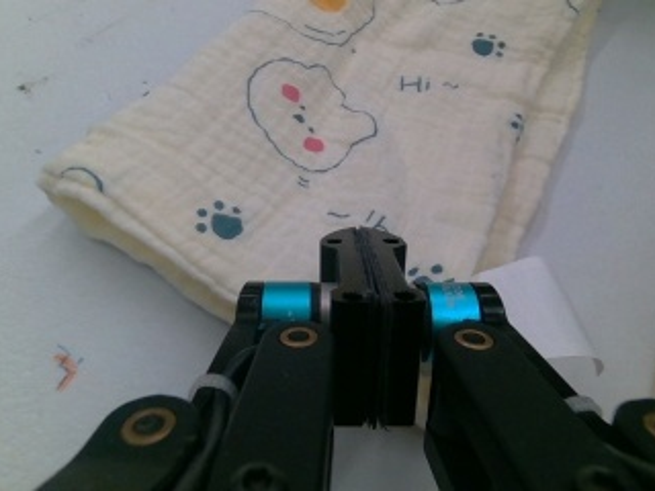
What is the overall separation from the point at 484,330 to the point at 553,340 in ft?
0.219

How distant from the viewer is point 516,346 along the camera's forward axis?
0.234ft

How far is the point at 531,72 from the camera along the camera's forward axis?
21.7cm

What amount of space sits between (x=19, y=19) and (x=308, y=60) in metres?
0.154

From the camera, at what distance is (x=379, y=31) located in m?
0.227

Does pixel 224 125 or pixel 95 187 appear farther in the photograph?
pixel 224 125

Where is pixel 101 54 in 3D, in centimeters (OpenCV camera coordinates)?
(-10.8, -9.2, 20.9)

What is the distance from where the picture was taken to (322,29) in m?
0.216

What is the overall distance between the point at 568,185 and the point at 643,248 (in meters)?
0.035

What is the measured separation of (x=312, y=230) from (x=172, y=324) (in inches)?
2.15

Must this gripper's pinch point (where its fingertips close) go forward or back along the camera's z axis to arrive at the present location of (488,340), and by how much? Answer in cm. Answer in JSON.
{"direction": "back", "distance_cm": 4.1}

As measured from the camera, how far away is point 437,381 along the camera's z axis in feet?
0.241

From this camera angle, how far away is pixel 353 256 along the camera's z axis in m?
0.096

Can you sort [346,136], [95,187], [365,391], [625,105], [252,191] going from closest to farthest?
[365,391] < [95,187] < [252,191] < [346,136] < [625,105]

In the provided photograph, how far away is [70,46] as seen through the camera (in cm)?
21.2

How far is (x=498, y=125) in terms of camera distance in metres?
0.193

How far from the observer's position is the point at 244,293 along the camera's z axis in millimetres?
86

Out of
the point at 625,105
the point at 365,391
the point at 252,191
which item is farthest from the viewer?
the point at 625,105

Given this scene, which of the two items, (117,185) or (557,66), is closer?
(117,185)

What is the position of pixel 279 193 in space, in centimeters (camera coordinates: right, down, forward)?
(-1.8, -1.9, 16.4)

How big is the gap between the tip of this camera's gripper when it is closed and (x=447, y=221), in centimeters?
6.2

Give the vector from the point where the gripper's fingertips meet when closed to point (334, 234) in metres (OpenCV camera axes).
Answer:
(-0.005, -0.010, 0.003)

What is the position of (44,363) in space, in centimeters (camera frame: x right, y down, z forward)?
(-8.2, 3.4, 12.6)

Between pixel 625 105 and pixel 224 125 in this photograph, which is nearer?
pixel 224 125

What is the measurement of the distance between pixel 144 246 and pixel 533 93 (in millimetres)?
183

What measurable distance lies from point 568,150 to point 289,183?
11.8 cm

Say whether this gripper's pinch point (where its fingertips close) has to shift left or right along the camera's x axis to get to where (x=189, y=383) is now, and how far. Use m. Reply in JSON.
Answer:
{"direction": "left", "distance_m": 0.046}
